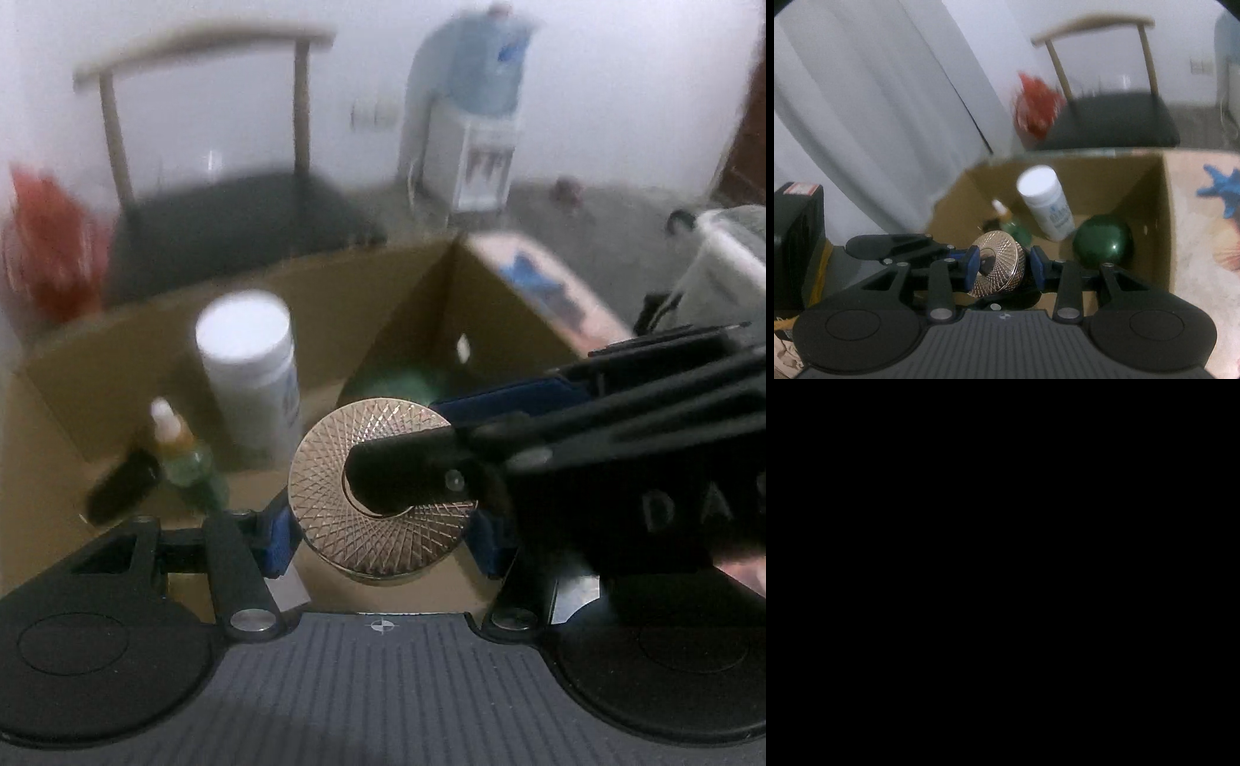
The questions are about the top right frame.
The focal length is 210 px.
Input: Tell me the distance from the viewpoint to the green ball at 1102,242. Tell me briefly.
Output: From the viewpoint of this photo, the green ball at 1102,242 is 22.8 cm away.
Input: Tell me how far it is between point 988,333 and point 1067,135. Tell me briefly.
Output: In the real scene, point 988,333 and point 1067,135 are separated by 62.0 cm, point to point.
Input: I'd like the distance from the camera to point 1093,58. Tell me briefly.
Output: Point 1093,58 appears at a camera distance of 115.2 cm.
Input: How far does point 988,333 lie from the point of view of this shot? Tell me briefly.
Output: The z-distance from the camera to point 988,333 is 4.9 cm.
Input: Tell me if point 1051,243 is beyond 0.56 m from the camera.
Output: No.
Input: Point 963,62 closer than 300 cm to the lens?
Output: Yes.
